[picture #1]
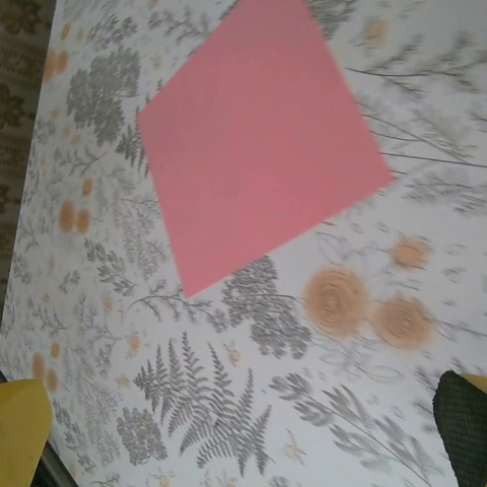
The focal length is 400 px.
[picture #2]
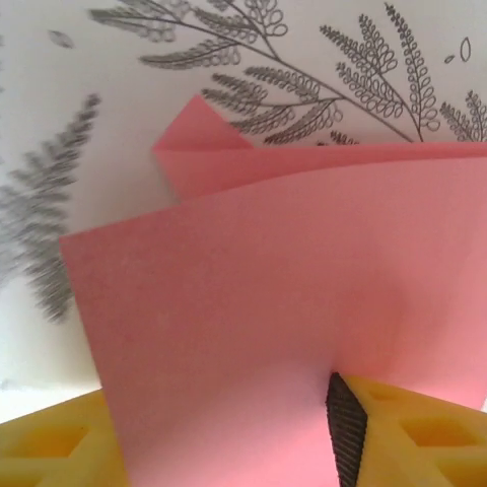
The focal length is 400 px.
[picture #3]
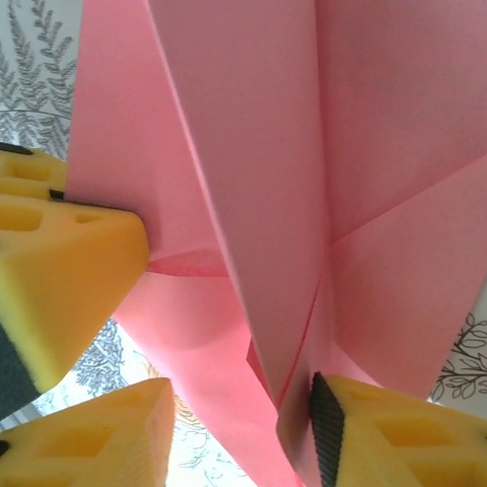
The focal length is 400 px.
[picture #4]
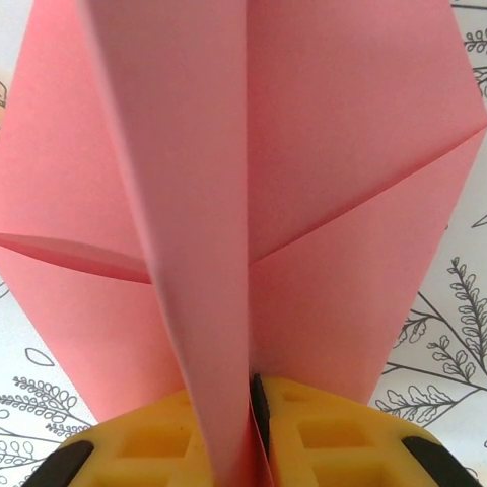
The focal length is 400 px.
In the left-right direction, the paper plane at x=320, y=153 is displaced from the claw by 0.014 metres right.
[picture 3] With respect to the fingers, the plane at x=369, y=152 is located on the right.
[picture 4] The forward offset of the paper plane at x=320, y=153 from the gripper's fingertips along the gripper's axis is 0.008 metres.
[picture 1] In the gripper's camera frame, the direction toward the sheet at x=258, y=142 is up.
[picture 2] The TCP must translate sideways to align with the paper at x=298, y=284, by 0.010 metres right.
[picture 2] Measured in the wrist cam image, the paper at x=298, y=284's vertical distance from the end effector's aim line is 0.032 metres up.
